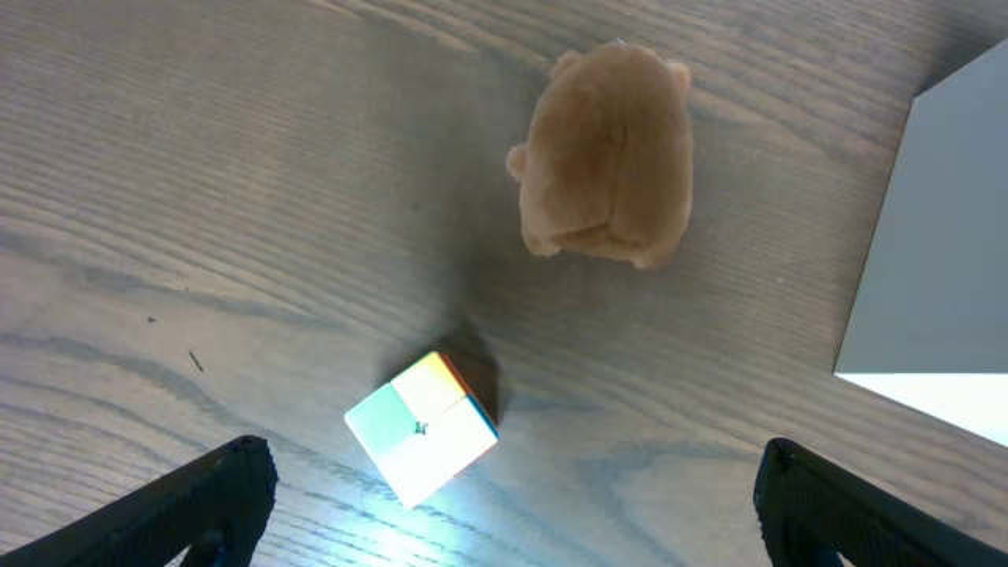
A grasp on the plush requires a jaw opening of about 4 inches.
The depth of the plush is 9 inches.
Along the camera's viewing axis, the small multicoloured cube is 9 inches out.
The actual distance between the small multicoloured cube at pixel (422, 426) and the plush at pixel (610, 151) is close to 6 inches.
